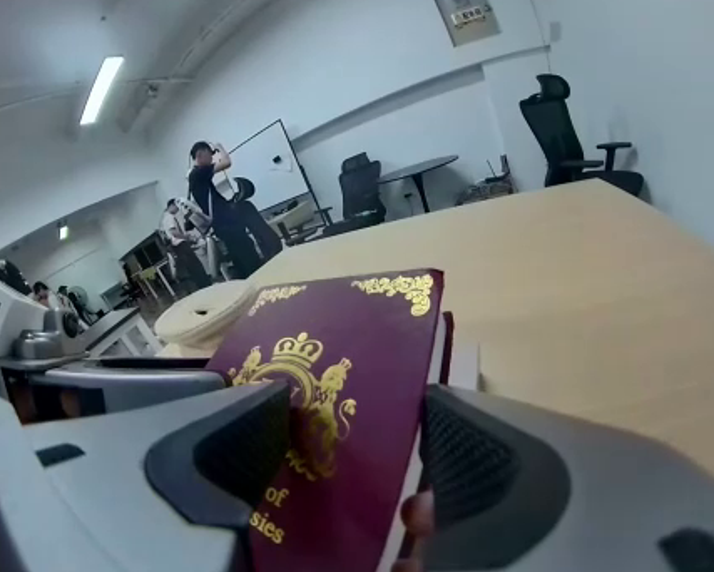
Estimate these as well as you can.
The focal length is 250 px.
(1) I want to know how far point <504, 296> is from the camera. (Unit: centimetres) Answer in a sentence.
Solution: The distance between the lens and point <504, 296> is 28.2 centimeters.
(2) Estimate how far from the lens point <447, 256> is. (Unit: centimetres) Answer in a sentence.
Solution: Measured from the camera, point <447, 256> is 42.0 centimeters away.
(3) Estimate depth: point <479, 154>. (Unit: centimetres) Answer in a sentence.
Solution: Point <479, 154> sits 209.4 centimeters from the camera.
